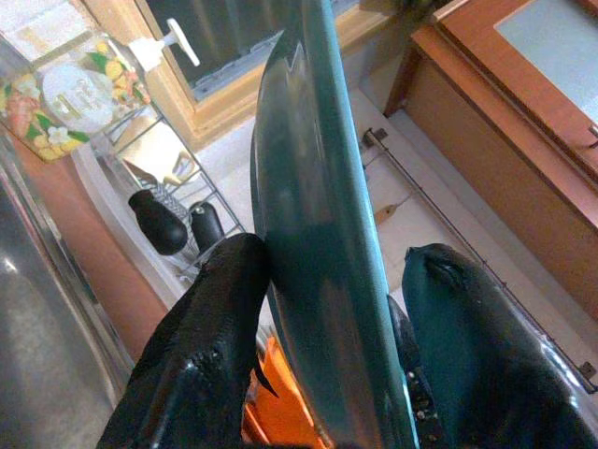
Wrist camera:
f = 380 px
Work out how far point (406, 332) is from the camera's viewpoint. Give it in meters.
Depth: 0.078 m.
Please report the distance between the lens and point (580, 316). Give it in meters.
I'd say 0.880 m.
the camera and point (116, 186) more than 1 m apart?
Nope
